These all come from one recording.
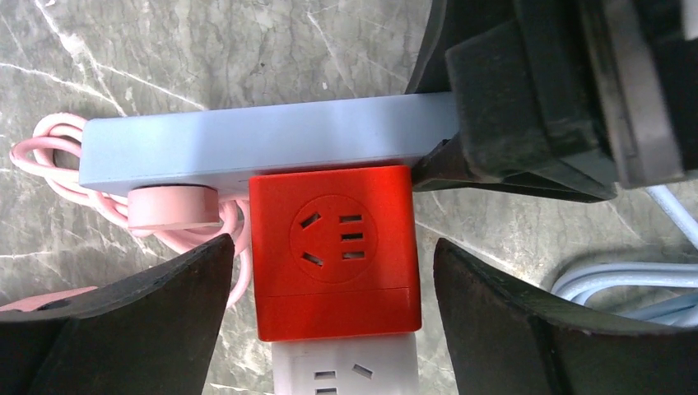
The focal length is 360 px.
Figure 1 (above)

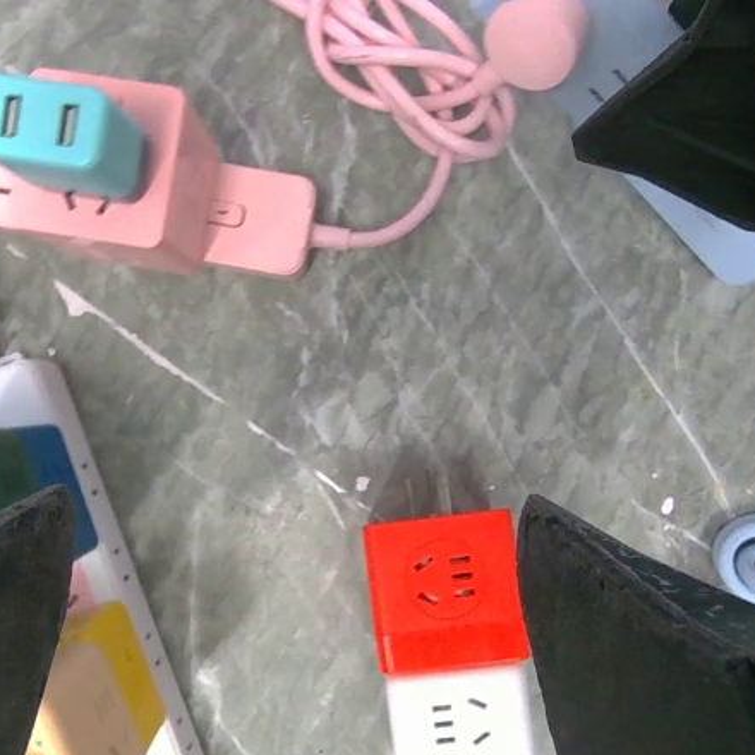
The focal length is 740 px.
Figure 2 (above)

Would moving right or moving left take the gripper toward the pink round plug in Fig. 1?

Left.

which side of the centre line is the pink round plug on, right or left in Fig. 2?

Right.

